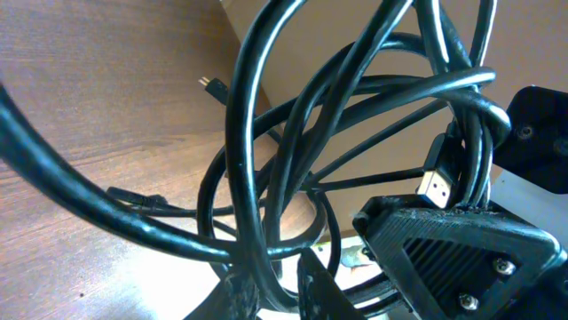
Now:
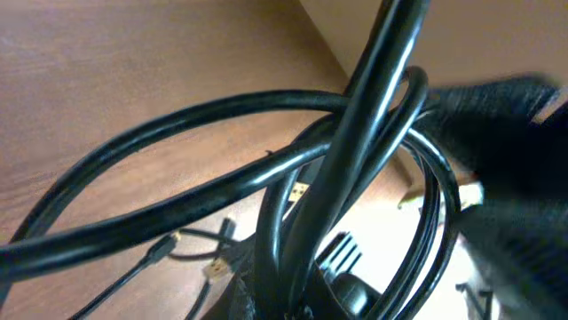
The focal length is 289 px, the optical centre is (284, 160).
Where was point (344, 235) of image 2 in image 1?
hidden
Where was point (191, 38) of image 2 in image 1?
[121, 59]
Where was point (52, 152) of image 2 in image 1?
out of view
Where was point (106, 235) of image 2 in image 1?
on the gripper
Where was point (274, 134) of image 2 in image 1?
[198, 165]
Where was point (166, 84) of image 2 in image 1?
[84, 101]
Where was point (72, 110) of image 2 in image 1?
out of view
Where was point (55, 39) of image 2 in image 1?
out of view
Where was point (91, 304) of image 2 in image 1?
out of view
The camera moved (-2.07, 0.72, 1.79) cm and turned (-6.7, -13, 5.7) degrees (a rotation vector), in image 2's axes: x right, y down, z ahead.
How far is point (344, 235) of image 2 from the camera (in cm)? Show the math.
In image 1: hidden, so can't triangulate
Depth ≈ 61.6 cm
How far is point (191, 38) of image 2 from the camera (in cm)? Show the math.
In image 1: (121, 59)
Lens distortion: small
Without the rotation = (121, 59) rotated by (6.7, 13, -5.7) degrees = (184, 44)
Parallax in x = 184 − 191 = -7 px, too small to triangulate
Depth ≈ 58.0 cm
